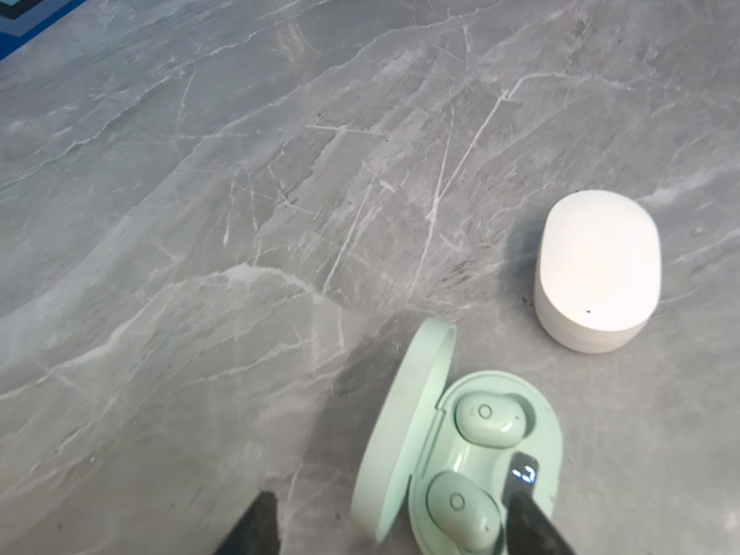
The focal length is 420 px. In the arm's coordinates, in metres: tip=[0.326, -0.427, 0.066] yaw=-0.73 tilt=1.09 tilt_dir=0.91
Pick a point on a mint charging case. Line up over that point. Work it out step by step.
Mint charging case: pixel (417, 446)
Going straight down, the gripper lands at: (402, 534)
Error right in the picture ≈ 0.006 m
Error up in the picture ≈ 0.020 m
Picture right, in the arm's axes = (cos(yaw), sin(yaw)) = (cos(-0.73), sin(-0.73)) = (0.745, -0.667)
Picture up, in the arm's axes = (-sin(yaw), cos(yaw)) = (0.667, 0.745)
Move = error right · picture right + error up · picture up = 0.006 · (0.745, -0.667) + 0.020 · (0.667, 0.745) = (0.018, 0.011) m
New position = tip + move = (0.326, -0.427) + (0.018, 0.011) = (0.344, -0.416) m
Distance to move = √(0.018² + 0.011²) = 0.021 m
Lined up already (within 0.02 m)? 0.021 ≥ 0.02, so no
